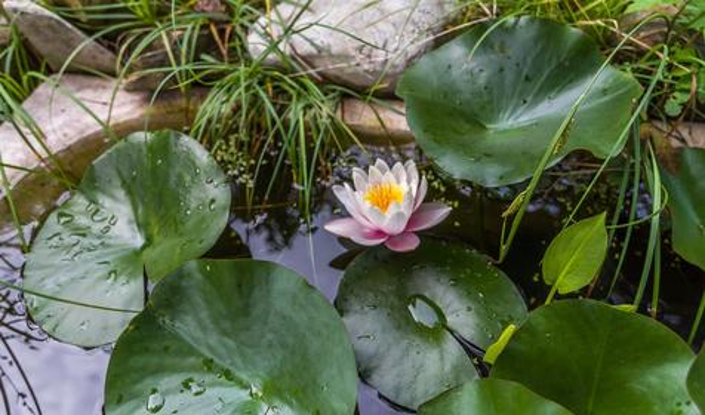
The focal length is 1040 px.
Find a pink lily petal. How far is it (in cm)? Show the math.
Position in the image: (356, 231)
Opposite edges: (323, 226), (385, 239)
Span in the image = sqrt((385 - 323)**2 + (239 - 226)**2) = 63 px
Real span ~ 5.8 cm
Distance from the camera = focal length * real span / span in the image = 1040 * 5.8 / 63 = 95.7 cm
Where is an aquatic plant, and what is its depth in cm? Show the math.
Position in the image: (387, 206)
Opposite edges: (326, 224), (449, 208)
Span in the image = sqrt((449 - 326)**2 + (224 - 208)**2) = 124 px
Real span ~ 11.3 cm
Distance from the camera = focal length * real span / span in the image = 1040 * 11.3 / 124 = 94.8 cm
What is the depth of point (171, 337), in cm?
84.5
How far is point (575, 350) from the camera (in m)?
0.81
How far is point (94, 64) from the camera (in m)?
1.22
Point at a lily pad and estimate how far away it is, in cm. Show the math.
Position in the image: (513, 100)
Opposite edges: (409, 111), (637, 85)
Span in the image = sqrt((637 - 409)**2 + (111 - 85)**2) = 229 px
Real span ~ 21.6 cm
Distance from the camera = focal length * real span / span in the image = 1040 * 21.6 / 229 = 98.1 cm
